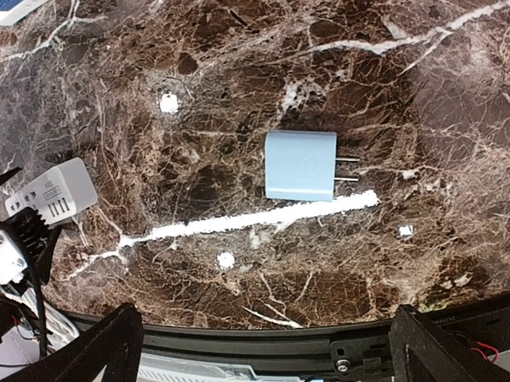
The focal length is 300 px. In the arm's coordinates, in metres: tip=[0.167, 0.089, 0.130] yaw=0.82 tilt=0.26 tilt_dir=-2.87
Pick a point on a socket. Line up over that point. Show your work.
Socket: pixel (63, 191)
Where the gripper would land: (306, 196)
Gap right in the picture ~ -0.212 m
Gap up in the picture ~ -0.003 m
Picture right, in the arm's axes = (cos(yaw), sin(yaw)) = (cos(0.82), sin(0.82)) = (0.682, 0.731)
Picture up, in the arm's axes = (-sin(yaw), cos(yaw)) = (-0.731, 0.682)
Move = gap right * picture right + gap up * picture up = -0.212 * (0.682, 0.731) + (-0.003) * (-0.731, 0.682) = (-0.142, -0.157) m
Goal = tip + move = (0.167, 0.089) + (-0.142, -0.157) = (0.025, -0.068) m
Length of the move = sqrt((-0.142)**2 + (-0.157)**2) = 0.212 m
Already lined up (within 0.02 m)? 0.212 >= 0.02, so no
